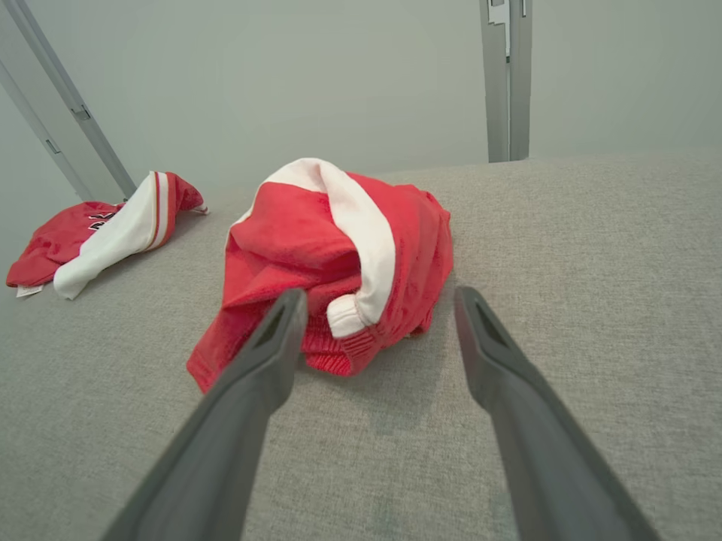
Input: Tell me the distance from the viewpoint to the jersey located at (74,233). No need to be exact.
Output: Roughly 17 in
Input: Tell me the distance from the viewpoint to the garment located at (306,240). No need to be exact.
Output: Roughly 6 in
Input: Tell me the distance from the viewpoint to the spot at (423,390). No need to be exact.
Output: Roughly 7 in
Input: Tell me the distance from the viewpoint to the spot at (472,58). No need to be exact.
Output: Roughly 21 in
Input: Tell me the distance from the viewpoint to the spot at (198,58). No need to be exact.
Output: Roughly 27 in
